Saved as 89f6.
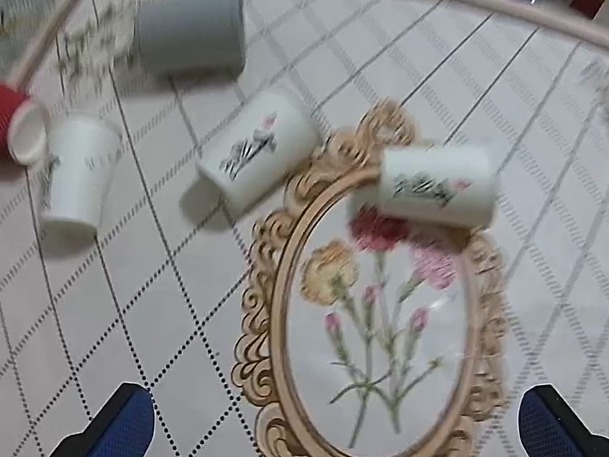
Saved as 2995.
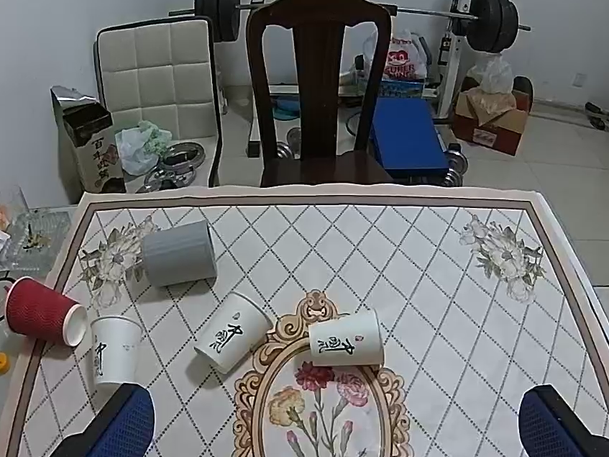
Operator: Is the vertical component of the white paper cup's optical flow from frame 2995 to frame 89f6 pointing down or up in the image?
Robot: Up
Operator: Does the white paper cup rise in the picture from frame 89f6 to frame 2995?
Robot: No
